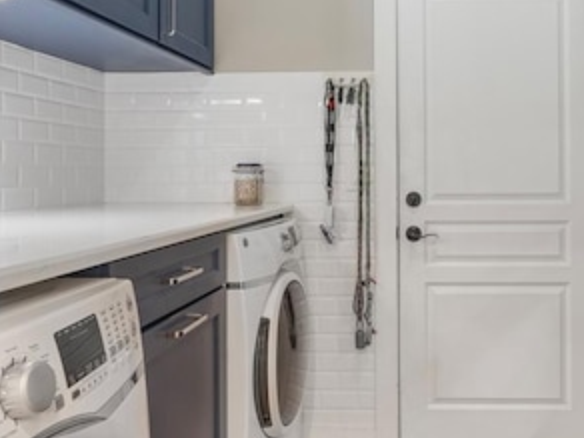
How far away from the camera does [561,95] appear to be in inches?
86.2

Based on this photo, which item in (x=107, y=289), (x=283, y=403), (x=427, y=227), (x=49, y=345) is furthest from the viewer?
(x=427, y=227)

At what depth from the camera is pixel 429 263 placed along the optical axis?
2.37 m

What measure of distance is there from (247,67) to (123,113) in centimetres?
54

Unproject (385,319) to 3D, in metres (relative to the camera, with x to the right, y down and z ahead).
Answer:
(0.38, 0.39, 2.40)

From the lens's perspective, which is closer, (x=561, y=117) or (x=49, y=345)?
(x=49, y=345)

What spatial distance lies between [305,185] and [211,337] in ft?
3.24

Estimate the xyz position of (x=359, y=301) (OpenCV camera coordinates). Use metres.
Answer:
(0.27, 0.32, 2.39)

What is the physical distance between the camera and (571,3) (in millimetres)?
2149

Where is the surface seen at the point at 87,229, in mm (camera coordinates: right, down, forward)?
(-439, 16, 1473)

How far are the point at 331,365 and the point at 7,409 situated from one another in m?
1.79

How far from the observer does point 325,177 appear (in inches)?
95.4

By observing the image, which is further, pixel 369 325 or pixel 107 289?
pixel 369 325

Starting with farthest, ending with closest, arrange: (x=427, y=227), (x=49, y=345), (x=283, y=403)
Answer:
(x=427, y=227) > (x=283, y=403) > (x=49, y=345)

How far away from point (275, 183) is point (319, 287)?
45 cm

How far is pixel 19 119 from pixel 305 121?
960 millimetres

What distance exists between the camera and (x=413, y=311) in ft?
7.85

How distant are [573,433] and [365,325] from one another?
0.92 metres

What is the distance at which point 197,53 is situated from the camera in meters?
2.31

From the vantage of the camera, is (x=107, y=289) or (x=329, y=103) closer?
(x=107, y=289)

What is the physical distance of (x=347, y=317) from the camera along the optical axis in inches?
96.5

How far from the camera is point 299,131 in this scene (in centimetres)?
245

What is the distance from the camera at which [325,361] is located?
2.48m
